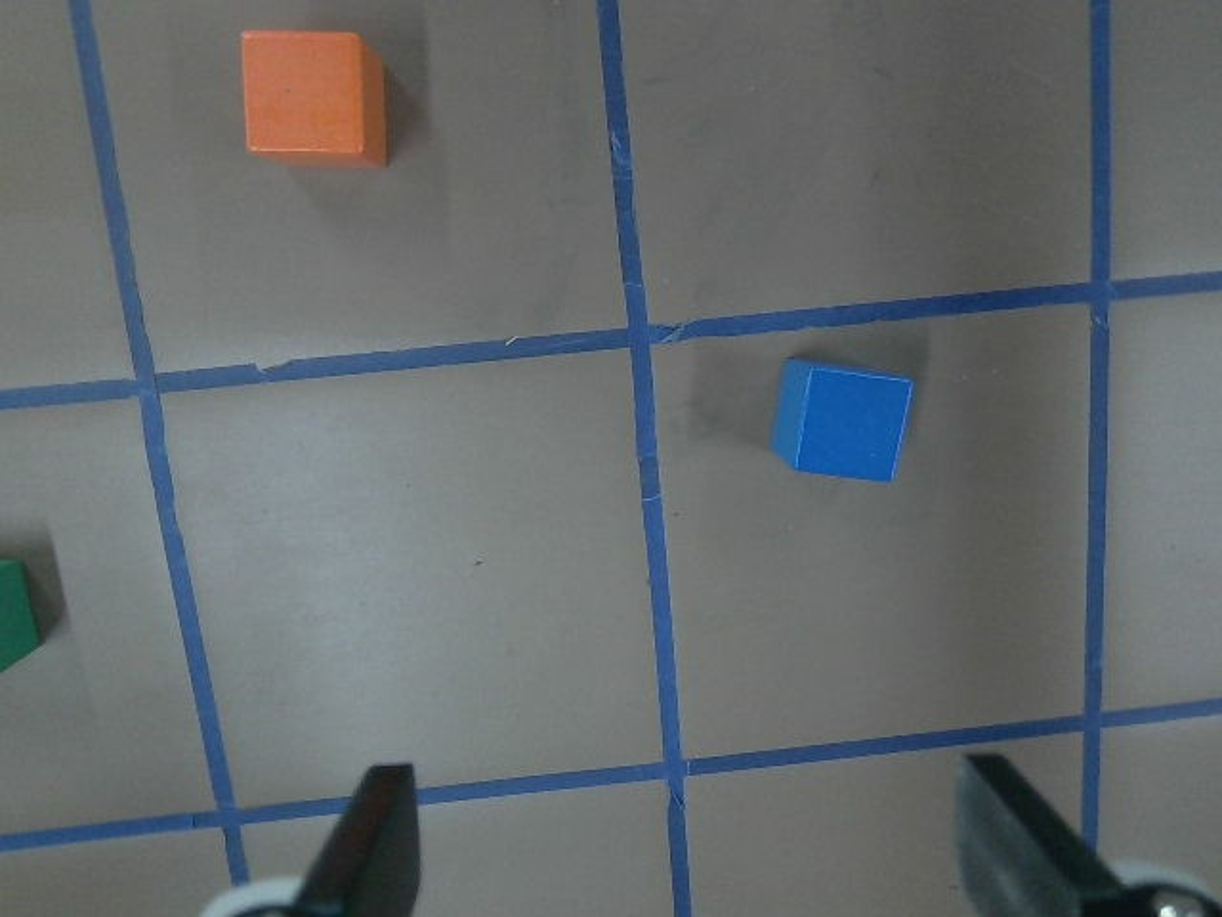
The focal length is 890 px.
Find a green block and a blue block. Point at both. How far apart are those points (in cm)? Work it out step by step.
Green block: pixel (20, 631), depth ≈ 44.6 cm
Blue block: pixel (842, 419), depth ≈ 40.9 cm
Offset across the image ≈ 41.8 cm
Depth offset = 44.6 - 40.9 = 3.7 cm
Total distance = √(offset across the image² + depth offset²) = √(41.8² + 3.7²) = 42.0 cm
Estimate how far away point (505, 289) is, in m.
0.439
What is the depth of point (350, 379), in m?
0.443
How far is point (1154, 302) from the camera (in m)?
0.456
